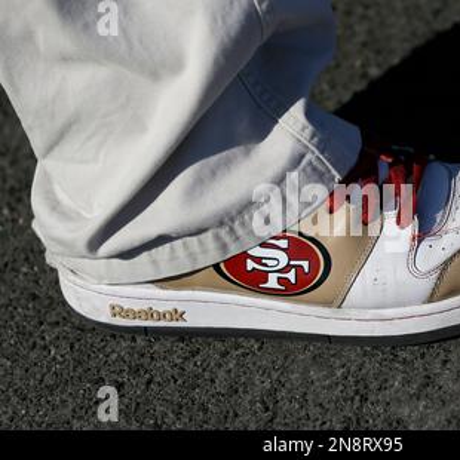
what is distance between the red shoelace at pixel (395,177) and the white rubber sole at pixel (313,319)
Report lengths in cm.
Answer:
around 9.7 cm
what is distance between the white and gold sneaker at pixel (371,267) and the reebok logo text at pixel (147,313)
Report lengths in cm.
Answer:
around 13.6 cm
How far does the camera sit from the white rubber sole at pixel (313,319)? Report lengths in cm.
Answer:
around 79.7 cm
